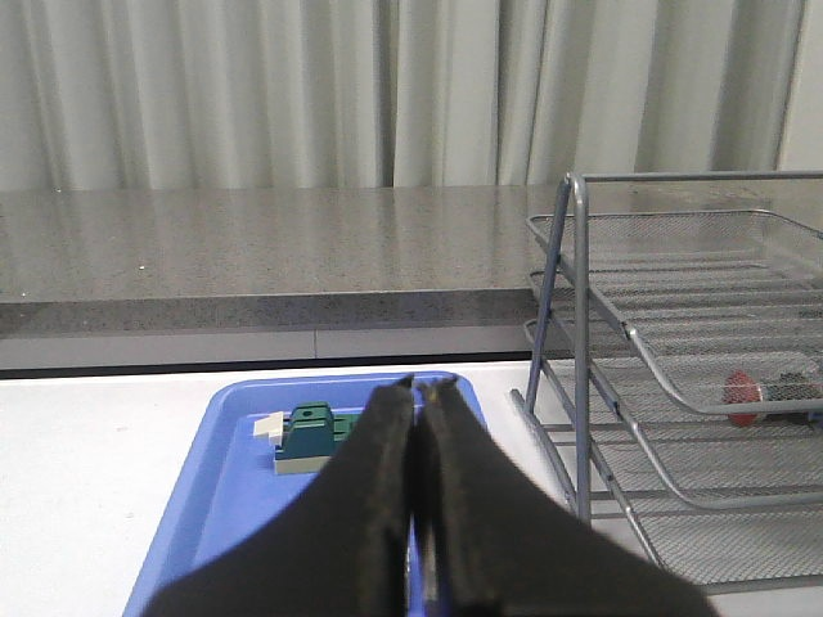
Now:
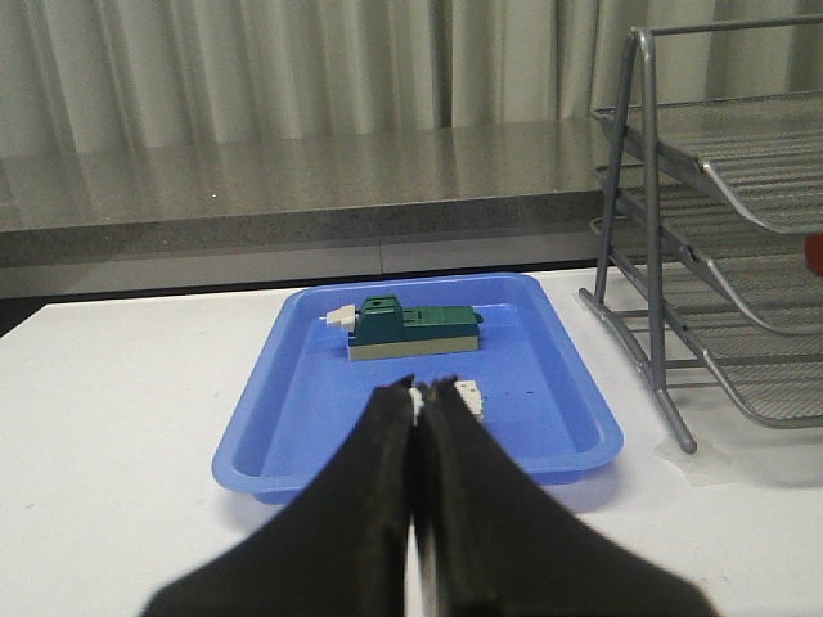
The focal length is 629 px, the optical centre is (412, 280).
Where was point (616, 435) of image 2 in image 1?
hidden
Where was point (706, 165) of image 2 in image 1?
[632, 331]
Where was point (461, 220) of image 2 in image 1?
[397, 310]
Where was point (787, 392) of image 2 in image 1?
[703, 532]
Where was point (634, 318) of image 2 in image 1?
[561, 431]
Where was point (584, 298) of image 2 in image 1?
[515, 401]
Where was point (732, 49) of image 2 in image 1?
[662, 128]
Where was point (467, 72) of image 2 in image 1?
[411, 135]
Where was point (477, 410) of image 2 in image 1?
hidden
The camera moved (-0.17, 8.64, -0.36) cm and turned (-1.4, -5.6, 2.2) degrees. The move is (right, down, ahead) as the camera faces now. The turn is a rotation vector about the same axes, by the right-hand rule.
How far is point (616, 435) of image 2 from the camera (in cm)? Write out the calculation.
Match in image 1: hidden, so can't triangulate
Estimated depth ≈ 39.7 cm
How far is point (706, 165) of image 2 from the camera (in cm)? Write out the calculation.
Match in image 1: (632, 331)
Lens distortion: small
Corrected for the turn = (632, 331) rotated by (1.4, 5.6, -2.2) degrees = (705, 307)
Disparity in y = 307 − 165 = 142 px
Pixels from centre = 307 − 280 = 27 px
Depth = (focal length × move down − pixels from centre × move ahead) / disparity = (629 × 8.64 − 27 × (-0.36)) / 142 = (5434.56 − (-9.72)) / 142 = 5444.28 / 142 = 38.3 cm
